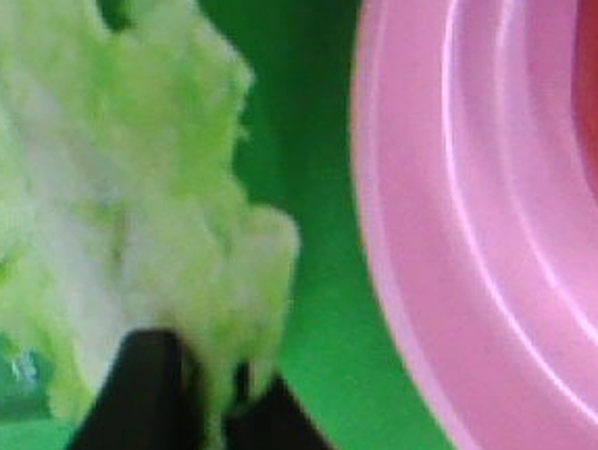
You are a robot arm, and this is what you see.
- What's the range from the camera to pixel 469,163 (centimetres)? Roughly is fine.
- 16 cm
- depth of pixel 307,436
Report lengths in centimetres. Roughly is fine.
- 9 cm
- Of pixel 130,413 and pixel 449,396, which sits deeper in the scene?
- pixel 449,396
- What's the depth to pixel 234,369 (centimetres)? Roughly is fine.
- 10 cm
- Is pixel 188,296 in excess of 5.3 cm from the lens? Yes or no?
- yes
